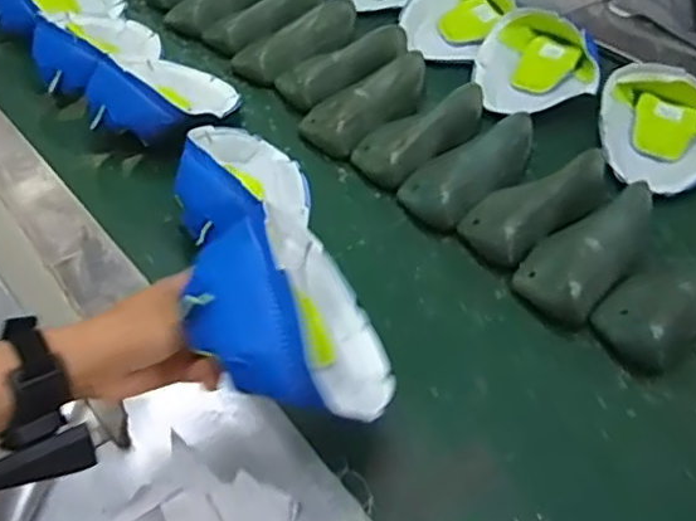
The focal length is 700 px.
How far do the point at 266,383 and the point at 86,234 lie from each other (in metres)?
0.39

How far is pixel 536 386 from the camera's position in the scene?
2.292 feet

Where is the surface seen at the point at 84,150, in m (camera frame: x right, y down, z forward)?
(-0.347, -0.145, 0.901)

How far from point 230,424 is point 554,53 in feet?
2.35

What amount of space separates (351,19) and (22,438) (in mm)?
798

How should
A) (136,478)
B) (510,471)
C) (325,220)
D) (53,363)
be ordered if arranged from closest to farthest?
(53,363)
(136,478)
(510,471)
(325,220)

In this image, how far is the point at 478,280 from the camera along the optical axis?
30.85 inches

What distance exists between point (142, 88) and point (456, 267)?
0.43 meters

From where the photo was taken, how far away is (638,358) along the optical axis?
70.1 cm

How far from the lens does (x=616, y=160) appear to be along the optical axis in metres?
0.89

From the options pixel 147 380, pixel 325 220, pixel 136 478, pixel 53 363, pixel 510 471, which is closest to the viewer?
pixel 53 363

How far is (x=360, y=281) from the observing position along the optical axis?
30.54 inches

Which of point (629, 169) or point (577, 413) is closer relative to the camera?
point (577, 413)

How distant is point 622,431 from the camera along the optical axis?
2.200 ft

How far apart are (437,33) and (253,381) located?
2.568 feet

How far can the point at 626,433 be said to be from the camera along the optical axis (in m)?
0.67

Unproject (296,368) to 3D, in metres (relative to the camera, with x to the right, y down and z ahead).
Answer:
(-0.033, 0.066, 0.449)

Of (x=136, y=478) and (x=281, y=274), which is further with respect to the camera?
(x=136, y=478)

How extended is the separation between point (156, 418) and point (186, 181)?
0.26 meters

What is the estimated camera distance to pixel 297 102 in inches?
37.60

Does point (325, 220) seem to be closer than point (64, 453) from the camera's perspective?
No

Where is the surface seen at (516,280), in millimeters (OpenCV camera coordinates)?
(182, 19, 776)

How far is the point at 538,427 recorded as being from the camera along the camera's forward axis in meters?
0.67
